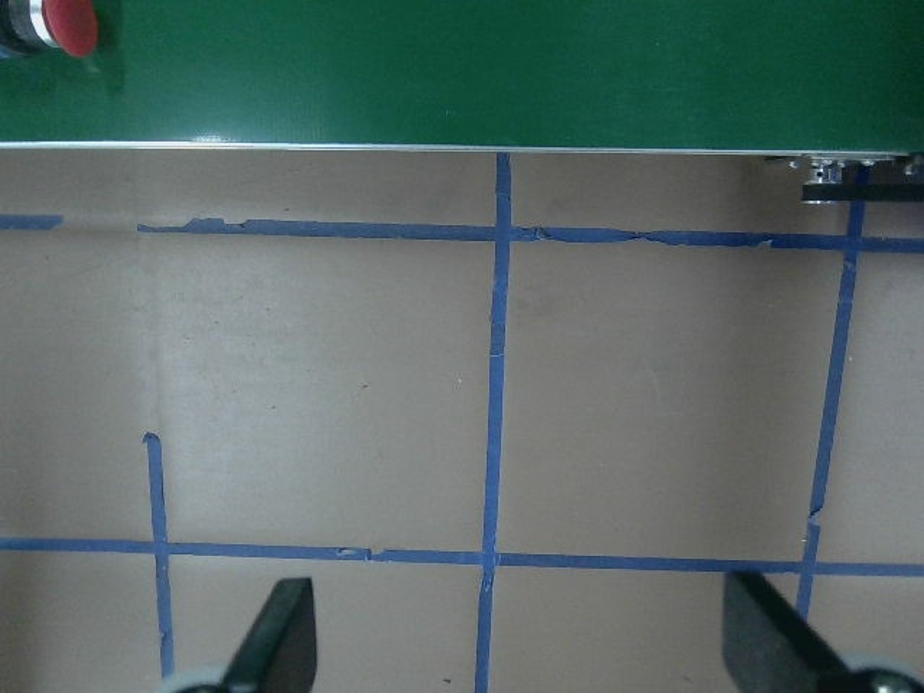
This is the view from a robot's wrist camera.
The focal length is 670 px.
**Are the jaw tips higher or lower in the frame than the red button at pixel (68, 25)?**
Lower

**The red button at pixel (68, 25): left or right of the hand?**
Left

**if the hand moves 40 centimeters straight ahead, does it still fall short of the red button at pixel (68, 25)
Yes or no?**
No

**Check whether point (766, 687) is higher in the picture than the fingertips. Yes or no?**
No

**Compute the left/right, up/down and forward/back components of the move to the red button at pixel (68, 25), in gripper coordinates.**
22.2 centimeters left, 21.0 centimeters up and 21.1 centimeters forward

